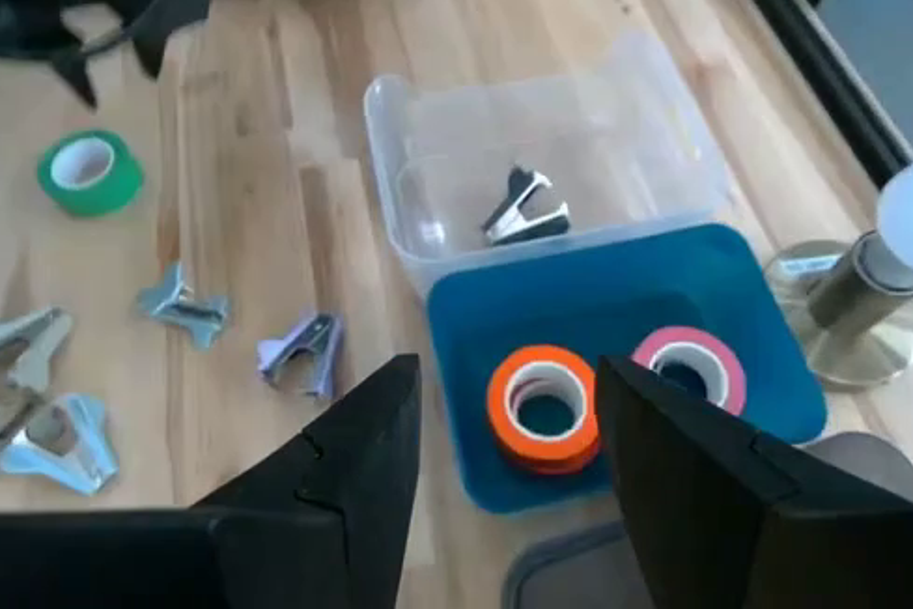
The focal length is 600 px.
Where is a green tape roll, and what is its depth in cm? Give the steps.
Position in the image: (88, 169)
Edges: (54, 199), (128, 149)
Apparent size = sqrt((128 - 54)^2 + (199 - 149)^2) = 89 px
Physical size ≈ 5.9 cm
Distance = focal length * physical size / apparent size = 600 * 5.9 / 89 = 39.8 cm
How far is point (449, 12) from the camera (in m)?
0.52
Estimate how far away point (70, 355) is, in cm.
38.3
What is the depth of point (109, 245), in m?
0.42
